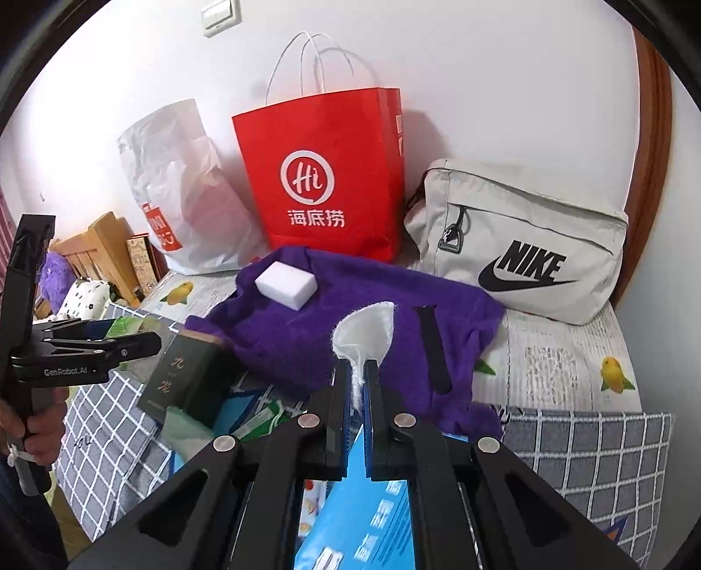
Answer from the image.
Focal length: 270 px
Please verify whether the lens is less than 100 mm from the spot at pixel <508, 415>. nope
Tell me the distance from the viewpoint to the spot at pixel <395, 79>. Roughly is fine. 320 mm
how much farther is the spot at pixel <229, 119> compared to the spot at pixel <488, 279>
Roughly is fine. 91 mm
